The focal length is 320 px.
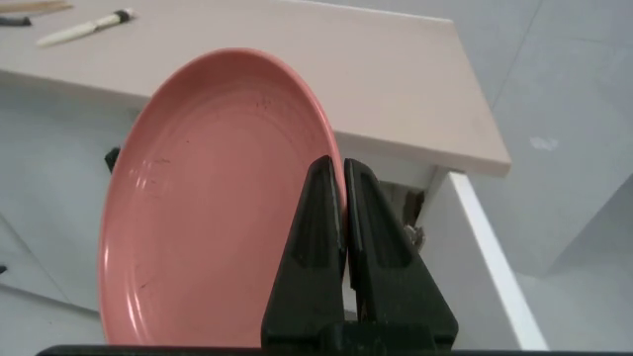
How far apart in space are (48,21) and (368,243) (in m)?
0.702

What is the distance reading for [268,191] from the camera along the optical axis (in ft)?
0.489

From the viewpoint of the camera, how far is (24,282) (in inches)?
32.74

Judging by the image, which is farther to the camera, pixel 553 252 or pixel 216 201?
pixel 553 252

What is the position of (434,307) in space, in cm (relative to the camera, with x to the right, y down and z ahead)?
(2.5, 2.8, 6.8)

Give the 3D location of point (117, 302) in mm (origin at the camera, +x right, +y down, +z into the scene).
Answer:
(-105, 68, 170)

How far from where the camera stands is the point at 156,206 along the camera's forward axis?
7.35 inches

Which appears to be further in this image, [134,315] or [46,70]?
[46,70]

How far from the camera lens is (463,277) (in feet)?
0.868

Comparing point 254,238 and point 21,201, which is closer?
point 254,238

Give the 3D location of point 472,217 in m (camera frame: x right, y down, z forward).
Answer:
(0.133, 0.036, 0.272)

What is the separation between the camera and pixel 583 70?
756 mm

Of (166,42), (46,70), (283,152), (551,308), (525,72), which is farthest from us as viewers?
(551,308)

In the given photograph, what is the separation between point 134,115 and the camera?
39.2cm

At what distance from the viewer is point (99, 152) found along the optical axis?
0.454m

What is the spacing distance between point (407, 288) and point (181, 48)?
20.11 inches

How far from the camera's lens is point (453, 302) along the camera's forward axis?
277 millimetres

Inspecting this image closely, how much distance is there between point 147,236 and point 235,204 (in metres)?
0.064

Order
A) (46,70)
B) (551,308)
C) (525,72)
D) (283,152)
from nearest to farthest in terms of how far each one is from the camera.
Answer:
1. (283,152)
2. (46,70)
3. (525,72)
4. (551,308)

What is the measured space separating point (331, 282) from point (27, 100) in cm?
52.9

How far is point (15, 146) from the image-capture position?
19.35 inches

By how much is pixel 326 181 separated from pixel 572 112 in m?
0.979

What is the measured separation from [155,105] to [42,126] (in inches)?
15.71
